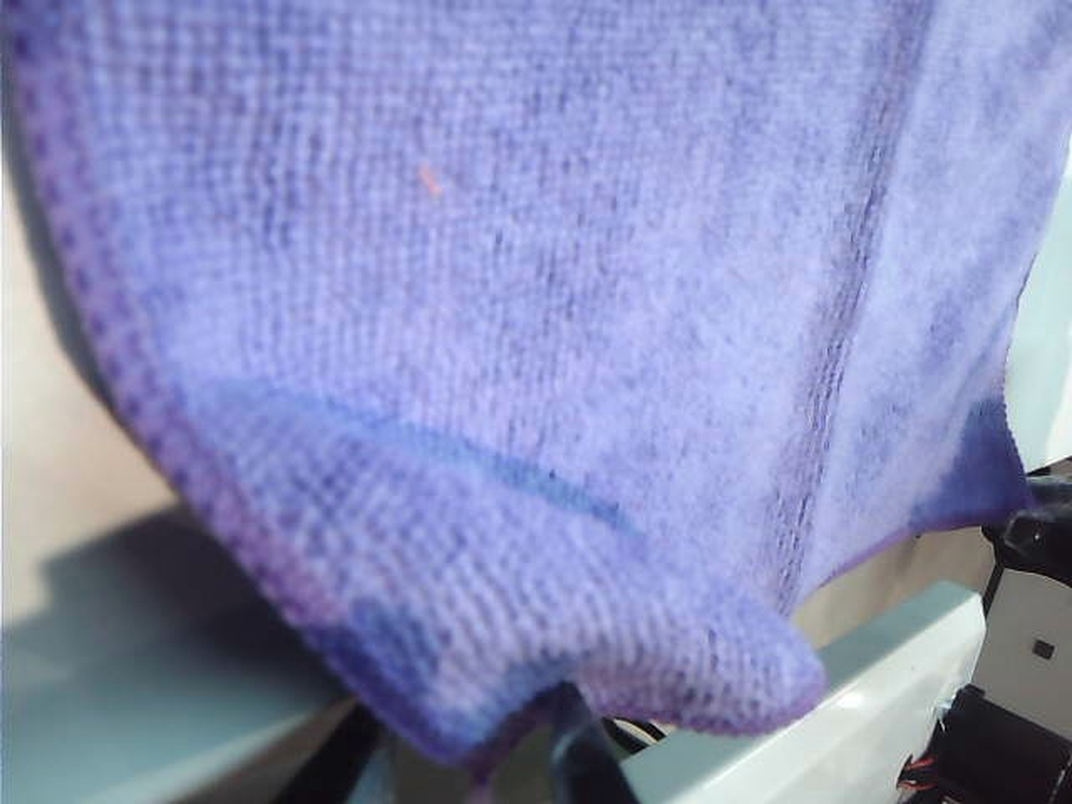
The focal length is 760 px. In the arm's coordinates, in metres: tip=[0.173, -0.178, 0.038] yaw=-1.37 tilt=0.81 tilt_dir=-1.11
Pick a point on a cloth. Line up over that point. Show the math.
Cloth: pixel (548, 334)
Spot straight below the gripper: (476, 708)
Error right in the image ≈ 0.019 m
Error up in the image ≈ 0.043 m
Image right, in the arm's axes = (cos(yaw), sin(yaw)) = (cos(-1.37), sin(-1.37)) = (0.199, -0.980)
Image up, in the arm's axes = (-sin(yaw), cos(yaw)) = (0.980, 0.199)
Move = error right * image right + error up * image up = 0.019 * (0.199, -0.980) + 0.043 * (0.980, 0.199) = (0.046, -0.010) m
Goal = tip + move = (0.173, -0.178) + (0.046, -0.010) = (0.219, -0.188) m
Distance to move = sqrt(0.046^2 + (-0.010)^2) = 0.047 m
Lined up before moving (within 0.02 m)? 0.047 >= 0.02, so no
